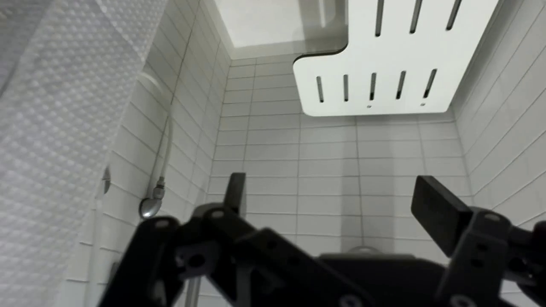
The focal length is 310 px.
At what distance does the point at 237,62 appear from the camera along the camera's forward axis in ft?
4.988

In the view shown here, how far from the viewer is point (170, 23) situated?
1042 mm

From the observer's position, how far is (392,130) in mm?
1207

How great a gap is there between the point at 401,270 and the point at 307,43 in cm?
147.4

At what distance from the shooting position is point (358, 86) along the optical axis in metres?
1.062

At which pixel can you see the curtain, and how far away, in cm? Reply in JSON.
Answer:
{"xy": [63, 149], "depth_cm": 27.0}

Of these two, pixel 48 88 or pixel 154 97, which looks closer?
pixel 48 88

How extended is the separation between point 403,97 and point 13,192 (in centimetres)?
110.3

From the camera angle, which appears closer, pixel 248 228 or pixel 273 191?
pixel 248 228

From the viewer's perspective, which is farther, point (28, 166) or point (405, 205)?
point (405, 205)

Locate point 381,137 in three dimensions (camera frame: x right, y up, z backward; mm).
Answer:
(410, 66, -1201)

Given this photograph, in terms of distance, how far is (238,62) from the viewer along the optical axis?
1519mm

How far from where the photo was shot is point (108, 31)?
1.039 feet

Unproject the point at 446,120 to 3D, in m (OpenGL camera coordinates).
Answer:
(0.653, 0.128, -1.185)

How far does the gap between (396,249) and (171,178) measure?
0.762 m

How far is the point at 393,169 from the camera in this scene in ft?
3.711

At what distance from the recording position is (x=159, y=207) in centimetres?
90.6

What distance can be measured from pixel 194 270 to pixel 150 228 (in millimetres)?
24
